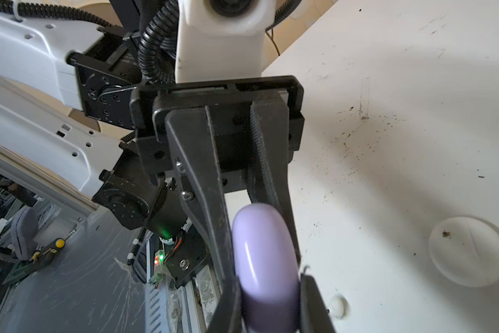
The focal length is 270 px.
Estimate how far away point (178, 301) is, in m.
0.348
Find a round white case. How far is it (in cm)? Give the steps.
Position in the image: (469, 251)
Edges: (468, 217), (468, 286)
Size in the image = 286 - 217 = 69 px
Physical size ~ 5.2 cm
Depth = focal length * physical size / size in the image = 270 * 5.2 / 69 = 20.3 cm
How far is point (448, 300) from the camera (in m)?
0.205
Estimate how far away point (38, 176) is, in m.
0.548
